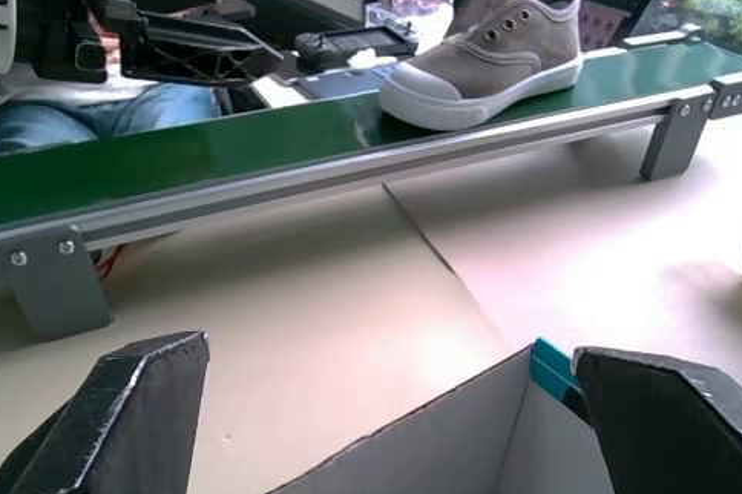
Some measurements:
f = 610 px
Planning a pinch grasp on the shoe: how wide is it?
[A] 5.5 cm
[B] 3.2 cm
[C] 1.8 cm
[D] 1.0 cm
A
